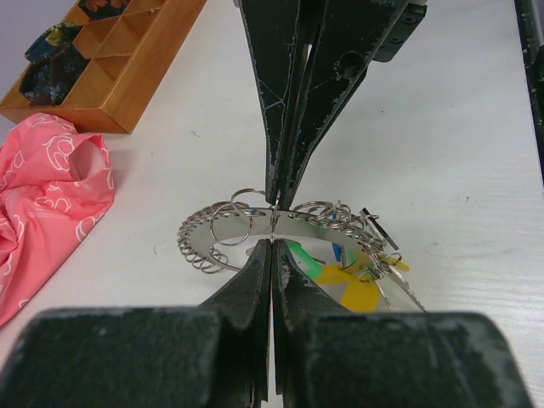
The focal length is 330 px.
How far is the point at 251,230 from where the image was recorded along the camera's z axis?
168mm

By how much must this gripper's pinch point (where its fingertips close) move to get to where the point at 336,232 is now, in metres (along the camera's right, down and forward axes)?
(0.030, -0.005, 0.009)

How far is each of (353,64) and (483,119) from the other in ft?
0.664

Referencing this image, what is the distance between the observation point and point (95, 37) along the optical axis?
513 mm

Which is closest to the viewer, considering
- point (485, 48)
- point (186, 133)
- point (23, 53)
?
point (485, 48)

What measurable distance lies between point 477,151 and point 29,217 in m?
0.428

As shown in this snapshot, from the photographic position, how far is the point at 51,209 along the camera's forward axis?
35.5 centimetres

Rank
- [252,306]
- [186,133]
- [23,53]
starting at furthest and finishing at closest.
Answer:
[23,53] > [186,133] > [252,306]

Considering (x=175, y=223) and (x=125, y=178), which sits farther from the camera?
(x=125, y=178)

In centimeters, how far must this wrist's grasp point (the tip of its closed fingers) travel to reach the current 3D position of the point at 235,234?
3.1

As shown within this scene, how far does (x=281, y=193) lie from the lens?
15.1cm

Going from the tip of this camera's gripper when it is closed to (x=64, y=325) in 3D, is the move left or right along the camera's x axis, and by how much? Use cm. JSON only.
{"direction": "left", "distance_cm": 1.9}

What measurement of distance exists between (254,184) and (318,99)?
0.195 meters

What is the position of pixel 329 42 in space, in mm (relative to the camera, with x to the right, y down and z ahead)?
(15, -47, 96)

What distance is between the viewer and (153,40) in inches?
16.61

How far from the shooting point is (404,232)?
0.765ft

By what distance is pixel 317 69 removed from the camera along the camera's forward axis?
10.4 centimetres

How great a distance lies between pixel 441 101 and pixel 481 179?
7.9 cm

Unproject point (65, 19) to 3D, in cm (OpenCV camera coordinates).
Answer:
(-35.9, -31.3, 55.7)

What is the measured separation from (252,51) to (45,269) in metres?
0.352

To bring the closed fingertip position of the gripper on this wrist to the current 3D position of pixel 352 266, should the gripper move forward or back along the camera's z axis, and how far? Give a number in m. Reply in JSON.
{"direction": "forward", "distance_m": 0.056}

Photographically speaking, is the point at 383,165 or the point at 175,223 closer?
the point at 383,165

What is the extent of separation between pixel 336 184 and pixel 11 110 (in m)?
0.488

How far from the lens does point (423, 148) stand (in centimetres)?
25.7

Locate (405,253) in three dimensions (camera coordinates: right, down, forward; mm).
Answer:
(87, 34, 226)

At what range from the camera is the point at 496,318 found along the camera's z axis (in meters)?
0.191
